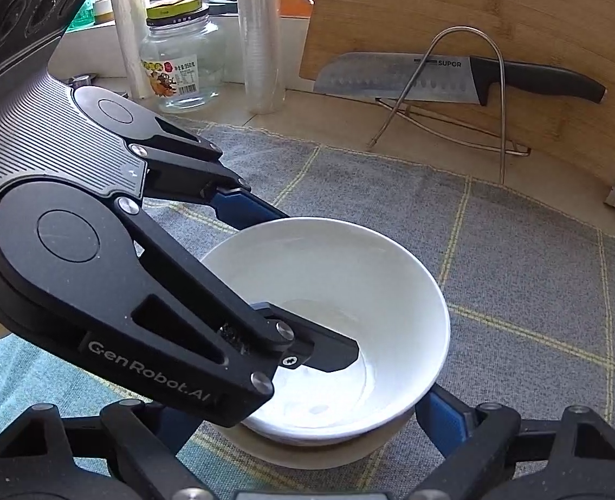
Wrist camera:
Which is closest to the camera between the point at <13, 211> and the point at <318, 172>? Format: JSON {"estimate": "point at <13, 211>"}
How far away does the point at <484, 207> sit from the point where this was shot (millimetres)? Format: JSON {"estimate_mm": 349}
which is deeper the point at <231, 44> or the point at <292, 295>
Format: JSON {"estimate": "point at <231, 44>"}
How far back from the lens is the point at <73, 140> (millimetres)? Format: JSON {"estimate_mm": 111}
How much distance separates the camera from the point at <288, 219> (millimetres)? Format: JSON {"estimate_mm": 179}
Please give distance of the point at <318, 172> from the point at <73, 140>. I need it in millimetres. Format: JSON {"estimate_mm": 284}
